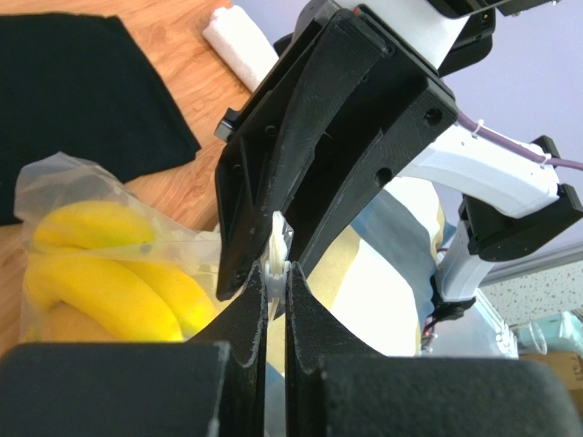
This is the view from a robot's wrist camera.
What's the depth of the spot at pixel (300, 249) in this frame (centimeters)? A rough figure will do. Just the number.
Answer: 17
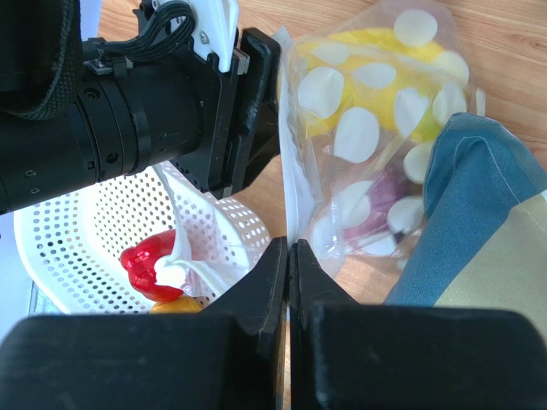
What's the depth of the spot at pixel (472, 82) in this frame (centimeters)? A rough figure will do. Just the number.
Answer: 27
